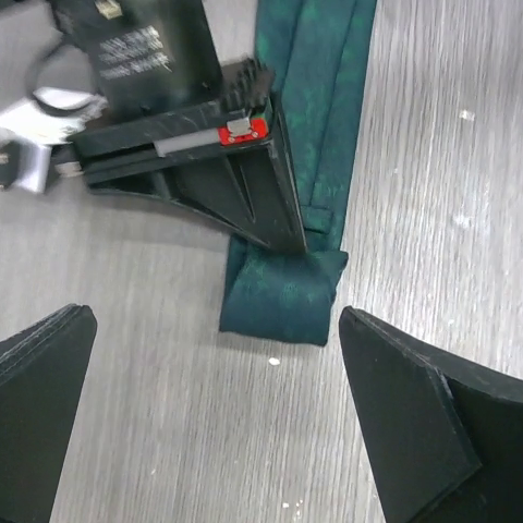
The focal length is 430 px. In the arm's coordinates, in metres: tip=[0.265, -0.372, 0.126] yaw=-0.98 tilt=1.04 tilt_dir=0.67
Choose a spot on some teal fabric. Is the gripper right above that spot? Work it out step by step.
Teal fabric: pixel (315, 40)
Spot straight below the gripper: (239, 321)
Error right in the image ≈ 0.047 m
Error up in the image ≈ 0.169 m
Image right, in the arm's axes = (cos(yaw), sin(yaw)) = (cos(-0.98), sin(-0.98)) = (0.557, -0.830)
Image up, in the arm's axes = (-sin(yaw), cos(yaw)) = (0.830, 0.557)
Move = error right × image right + error up × image up = 0.047 × (0.557, -0.830) + 0.169 × (0.830, 0.557) = (0.166, 0.055) m
Target = tip + move = (0.265, -0.372) + (0.166, 0.055) = (0.431, -0.317) m
Length of the move = √(0.166² + 0.055²) = 0.175 m
Lined up (within 0.02 m)? 0.175 ≥ 0.02, so no
